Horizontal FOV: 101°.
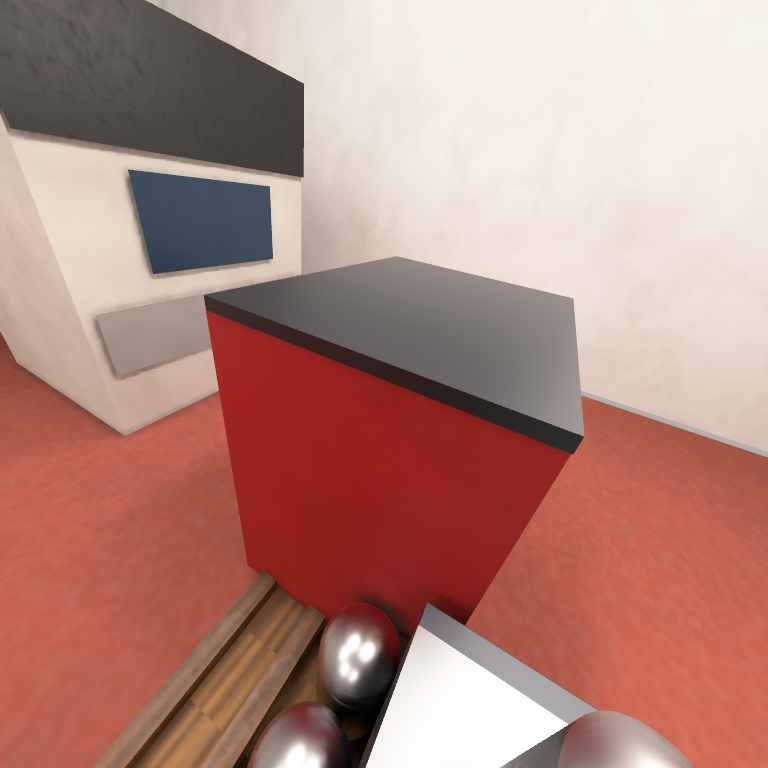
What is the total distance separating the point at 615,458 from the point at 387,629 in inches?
77.89

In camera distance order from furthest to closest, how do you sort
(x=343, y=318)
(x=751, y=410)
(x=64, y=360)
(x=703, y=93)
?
(x=751, y=410), (x=703, y=93), (x=64, y=360), (x=343, y=318)

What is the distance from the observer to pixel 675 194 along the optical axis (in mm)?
2016

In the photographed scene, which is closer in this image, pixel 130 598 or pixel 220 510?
pixel 130 598

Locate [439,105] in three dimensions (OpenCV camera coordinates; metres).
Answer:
(0.427, -2.143, 2.398)

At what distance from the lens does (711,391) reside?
2343 millimetres

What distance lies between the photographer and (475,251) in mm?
2700

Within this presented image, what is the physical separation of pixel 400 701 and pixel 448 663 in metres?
0.092

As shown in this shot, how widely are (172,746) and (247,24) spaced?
15.250 ft

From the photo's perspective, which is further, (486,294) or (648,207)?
(648,207)

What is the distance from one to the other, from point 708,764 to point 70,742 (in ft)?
5.601

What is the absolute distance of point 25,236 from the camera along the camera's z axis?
119.5 centimetres

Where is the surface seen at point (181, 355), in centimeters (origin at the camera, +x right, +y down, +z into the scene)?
(-111.7, -15.7, 172.0)

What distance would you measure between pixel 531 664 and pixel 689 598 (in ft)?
2.702

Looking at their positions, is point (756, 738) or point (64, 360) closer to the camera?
point (756, 738)

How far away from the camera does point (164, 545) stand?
1.180m

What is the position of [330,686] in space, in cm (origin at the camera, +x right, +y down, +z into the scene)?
(-10.8, 61.3, 63.1)

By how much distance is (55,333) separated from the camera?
1.467 metres

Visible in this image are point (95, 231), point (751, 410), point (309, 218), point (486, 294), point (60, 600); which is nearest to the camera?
point (486, 294)

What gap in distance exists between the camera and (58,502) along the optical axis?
4.146ft

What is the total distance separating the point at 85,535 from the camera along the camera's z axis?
46.13 inches

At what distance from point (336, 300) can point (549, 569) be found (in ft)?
4.603

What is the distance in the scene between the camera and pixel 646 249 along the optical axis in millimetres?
2187
